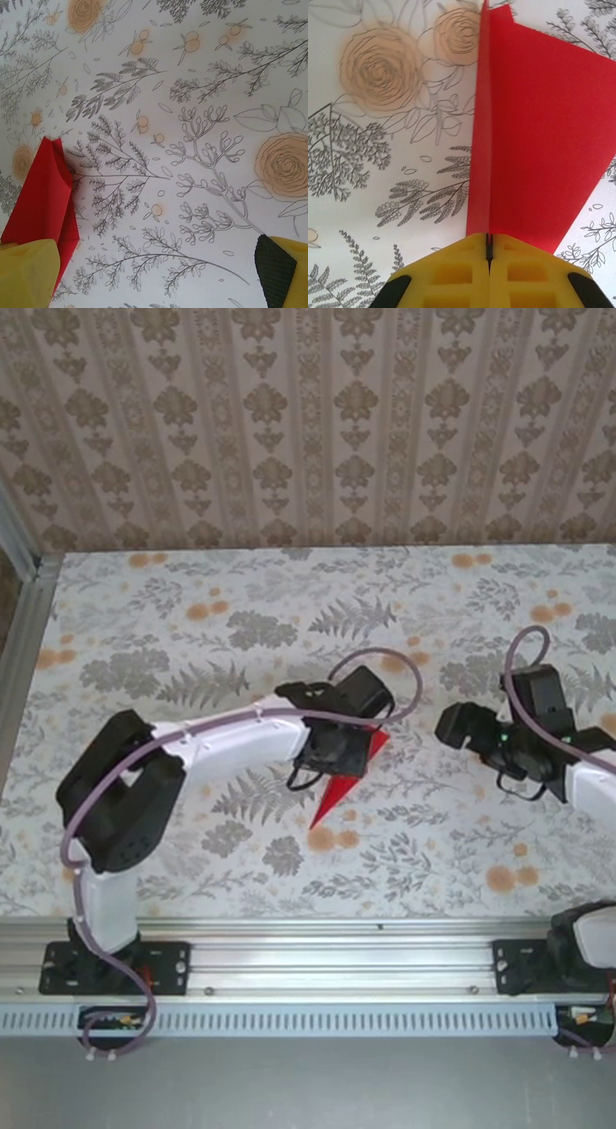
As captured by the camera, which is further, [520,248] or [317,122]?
[317,122]

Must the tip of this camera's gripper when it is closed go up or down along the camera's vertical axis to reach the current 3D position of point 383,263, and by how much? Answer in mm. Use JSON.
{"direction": "down", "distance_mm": 23}

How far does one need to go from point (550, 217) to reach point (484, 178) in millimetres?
40

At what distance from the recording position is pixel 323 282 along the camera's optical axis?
0.451ft

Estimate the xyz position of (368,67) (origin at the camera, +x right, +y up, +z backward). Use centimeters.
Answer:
(-4.4, 4.1, -12.3)

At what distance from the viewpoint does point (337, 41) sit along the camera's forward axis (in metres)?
0.12

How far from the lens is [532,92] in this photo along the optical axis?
11.8cm

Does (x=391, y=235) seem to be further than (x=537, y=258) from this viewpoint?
Yes

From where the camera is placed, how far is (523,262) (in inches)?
2.70

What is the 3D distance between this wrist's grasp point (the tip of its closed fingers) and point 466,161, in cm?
4.5

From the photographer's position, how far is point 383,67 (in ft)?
0.40

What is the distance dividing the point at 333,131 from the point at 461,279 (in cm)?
9.5

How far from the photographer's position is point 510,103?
11.9cm

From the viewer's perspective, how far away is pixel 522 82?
0.12 m

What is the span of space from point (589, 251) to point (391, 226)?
4.14 inches

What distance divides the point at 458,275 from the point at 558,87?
0.308 feet

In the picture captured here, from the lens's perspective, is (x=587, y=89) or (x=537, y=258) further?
(x=587, y=89)

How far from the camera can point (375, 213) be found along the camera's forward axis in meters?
0.13

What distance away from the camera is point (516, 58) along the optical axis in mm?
116

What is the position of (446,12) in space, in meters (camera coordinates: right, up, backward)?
(-0.007, 0.066, -0.117)

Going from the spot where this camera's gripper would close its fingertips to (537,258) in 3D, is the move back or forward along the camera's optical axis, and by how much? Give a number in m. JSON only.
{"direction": "back", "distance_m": 0.024}

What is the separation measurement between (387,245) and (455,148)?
62mm

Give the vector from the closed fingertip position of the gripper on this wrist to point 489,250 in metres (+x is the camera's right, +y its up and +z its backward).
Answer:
(-0.002, 0.005, 0.018)

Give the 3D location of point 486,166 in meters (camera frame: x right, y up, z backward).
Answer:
(0.012, -0.006, -0.120)
